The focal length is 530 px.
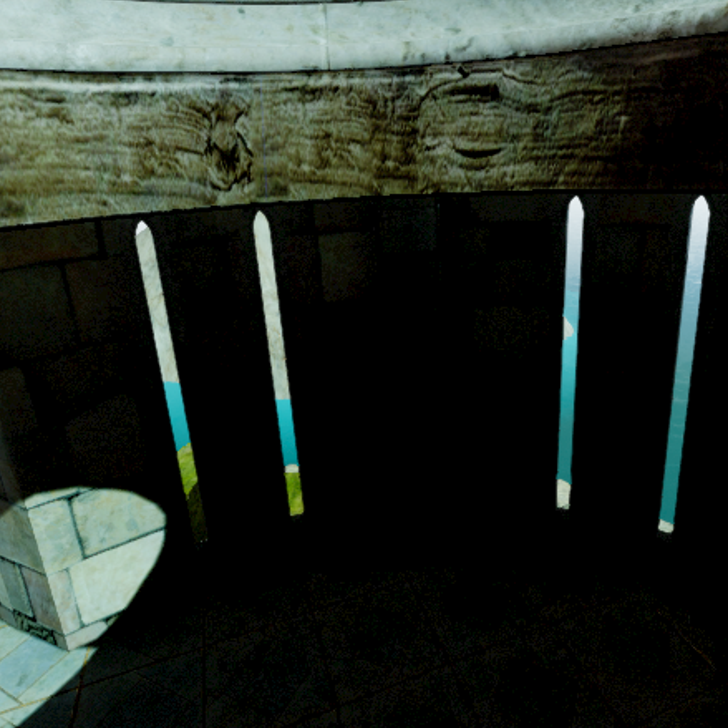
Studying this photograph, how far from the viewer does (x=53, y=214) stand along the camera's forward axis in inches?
62.6

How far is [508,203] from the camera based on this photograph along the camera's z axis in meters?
4.31

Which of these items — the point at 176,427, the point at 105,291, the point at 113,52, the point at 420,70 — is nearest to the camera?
the point at 113,52

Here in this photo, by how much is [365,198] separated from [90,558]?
4.45 m

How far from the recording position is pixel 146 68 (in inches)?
60.2

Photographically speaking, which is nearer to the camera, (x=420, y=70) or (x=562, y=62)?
(x=562, y=62)

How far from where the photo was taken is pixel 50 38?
1469mm

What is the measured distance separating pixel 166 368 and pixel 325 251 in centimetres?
3854

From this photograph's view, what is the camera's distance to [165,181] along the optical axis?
1.68 metres

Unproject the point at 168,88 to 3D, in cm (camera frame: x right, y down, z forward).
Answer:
(-59, -85, 159)

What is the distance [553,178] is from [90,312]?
3805mm

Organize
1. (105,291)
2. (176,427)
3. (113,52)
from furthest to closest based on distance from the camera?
(176,427) → (105,291) → (113,52)

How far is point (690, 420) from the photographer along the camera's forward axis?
4.32 metres

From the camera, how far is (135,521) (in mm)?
5016

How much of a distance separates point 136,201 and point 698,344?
4.16 metres

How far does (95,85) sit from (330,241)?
313 cm

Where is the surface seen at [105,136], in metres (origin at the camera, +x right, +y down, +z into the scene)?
(-0.77, -0.69, 1.59)

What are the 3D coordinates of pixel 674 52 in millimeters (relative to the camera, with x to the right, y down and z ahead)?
(867, -870, 1331)

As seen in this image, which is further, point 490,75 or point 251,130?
point 251,130

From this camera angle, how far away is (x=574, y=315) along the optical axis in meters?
54.9

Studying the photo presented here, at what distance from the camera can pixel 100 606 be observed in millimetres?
5106

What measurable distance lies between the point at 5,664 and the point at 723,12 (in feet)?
21.2
